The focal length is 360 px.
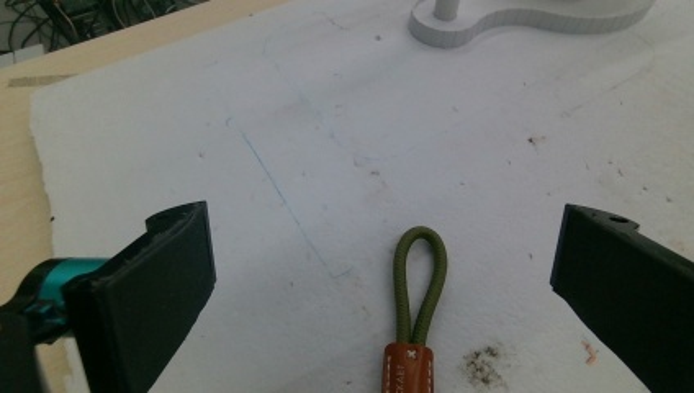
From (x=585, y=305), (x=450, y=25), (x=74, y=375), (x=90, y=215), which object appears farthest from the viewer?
(x=450, y=25)

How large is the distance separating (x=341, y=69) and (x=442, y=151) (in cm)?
11.1

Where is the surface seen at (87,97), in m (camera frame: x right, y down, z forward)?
(-0.204, -0.078, 0.277)

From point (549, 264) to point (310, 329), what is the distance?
5.49 inches

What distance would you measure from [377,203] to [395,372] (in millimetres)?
98

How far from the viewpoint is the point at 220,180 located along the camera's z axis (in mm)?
235

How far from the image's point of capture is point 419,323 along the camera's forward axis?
0.18 metres

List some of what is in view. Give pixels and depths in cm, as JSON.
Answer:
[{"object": "green loop strap", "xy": [421, 290], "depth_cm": 19.5}]

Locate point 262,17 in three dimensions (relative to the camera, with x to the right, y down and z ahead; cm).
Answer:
(-7.9, -16.7, 32.9)

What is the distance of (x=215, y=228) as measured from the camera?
217 mm

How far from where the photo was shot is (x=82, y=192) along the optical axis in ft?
0.76

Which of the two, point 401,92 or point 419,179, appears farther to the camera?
point 401,92

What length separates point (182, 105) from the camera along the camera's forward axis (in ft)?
0.89

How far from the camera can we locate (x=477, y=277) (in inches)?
7.82

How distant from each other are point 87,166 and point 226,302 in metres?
0.15

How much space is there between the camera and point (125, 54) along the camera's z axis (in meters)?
0.33

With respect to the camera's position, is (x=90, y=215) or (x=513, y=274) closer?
(x=513, y=274)

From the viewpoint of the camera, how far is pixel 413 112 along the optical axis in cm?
26.4
